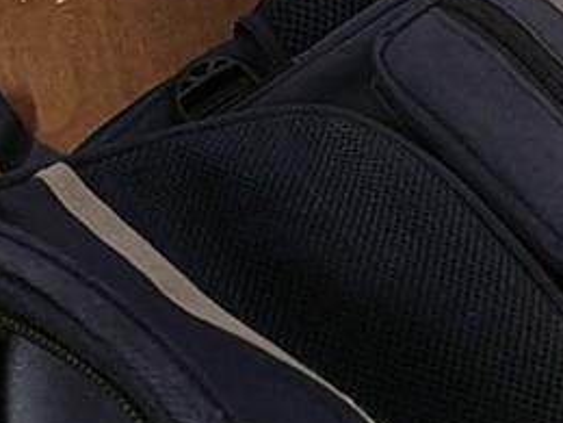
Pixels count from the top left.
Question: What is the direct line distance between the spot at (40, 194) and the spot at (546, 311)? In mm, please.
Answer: Around 120 mm, point to point.

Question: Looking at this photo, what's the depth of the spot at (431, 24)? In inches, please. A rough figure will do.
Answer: Approximately 9 in.

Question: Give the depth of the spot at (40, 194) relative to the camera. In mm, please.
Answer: 163 mm or so.

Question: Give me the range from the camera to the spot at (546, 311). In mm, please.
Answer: Roughly 162 mm.

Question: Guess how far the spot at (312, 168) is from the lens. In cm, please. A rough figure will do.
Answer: Approximately 20 cm.

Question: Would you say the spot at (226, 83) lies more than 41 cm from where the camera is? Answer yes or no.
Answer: No.

